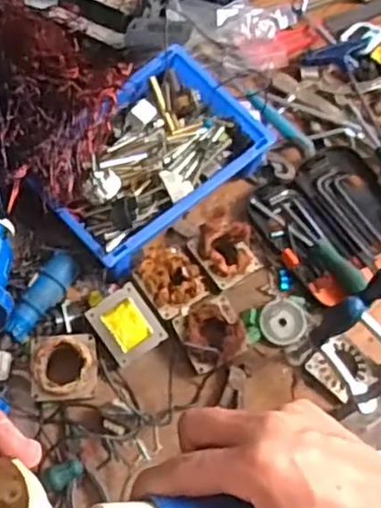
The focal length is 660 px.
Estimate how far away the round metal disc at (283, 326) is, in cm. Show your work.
Endpoints: (282, 296), (282, 349)
Real span ≈ 7.2 cm
Apparent span = 349 − 296 = 53 px
Depth = focal length × real span / apparent span = 660 × 7.2 / 53 = 89.7 cm
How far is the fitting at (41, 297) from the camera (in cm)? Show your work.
Endpoints: (70, 255), (12, 340)
Real span ≈ 13.7 cm
Apparent span = √((70 − 12)² + (340 − 255)²) = 103 px
Depth = focal length × real span / apparent span = 660 × 13.7 / 103 = 87.8 cm
